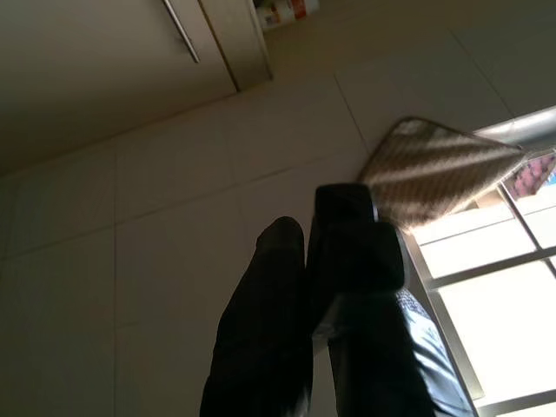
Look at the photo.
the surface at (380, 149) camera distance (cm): 57.8
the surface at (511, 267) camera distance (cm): 58.8
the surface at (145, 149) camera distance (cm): 74.3
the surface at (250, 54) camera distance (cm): 70.5
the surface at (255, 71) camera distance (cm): 71.9
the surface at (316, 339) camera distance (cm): 7.0
